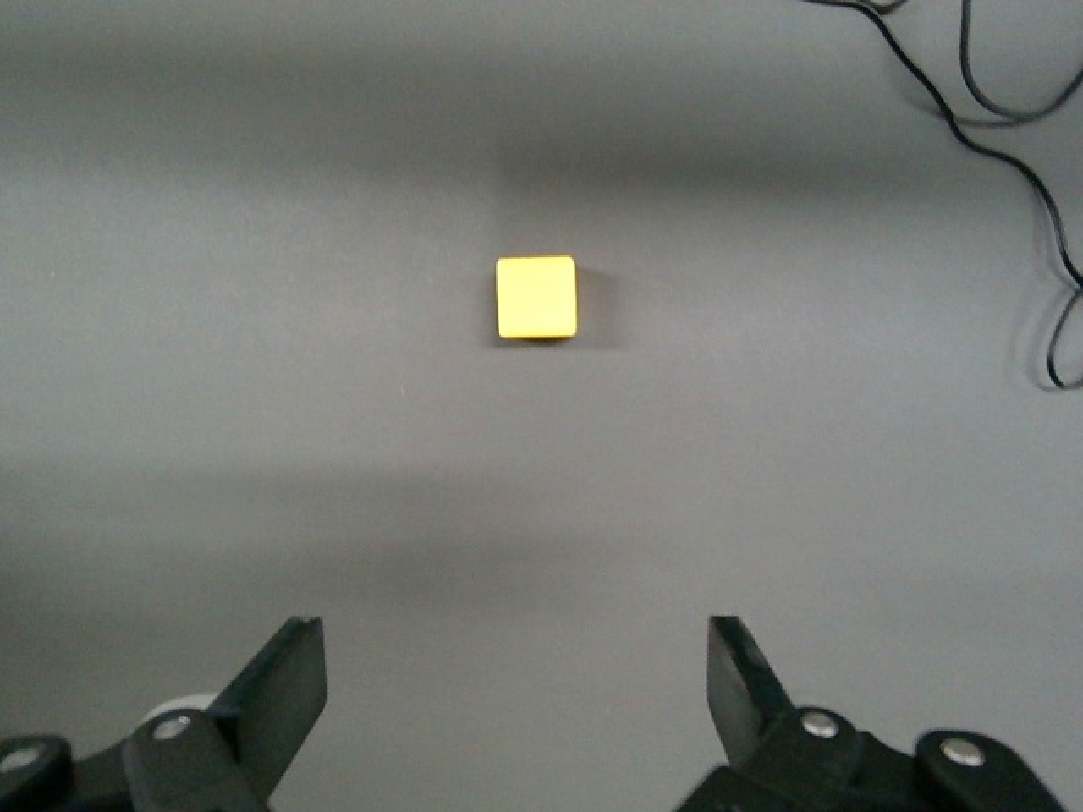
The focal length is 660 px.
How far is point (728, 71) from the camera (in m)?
0.44
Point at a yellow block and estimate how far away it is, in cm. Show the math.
Position in the image: (535, 286)
Opposite edges: (536, 257), (536, 337)
Apparent size = 337 - 257 = 80 px
Real size ≈ 5.1 cm
Depth = focal length * real size / apparent size = 660 * 5.1 / 80 = 42.1 cm
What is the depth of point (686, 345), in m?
0.46
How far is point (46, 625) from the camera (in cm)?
51.8
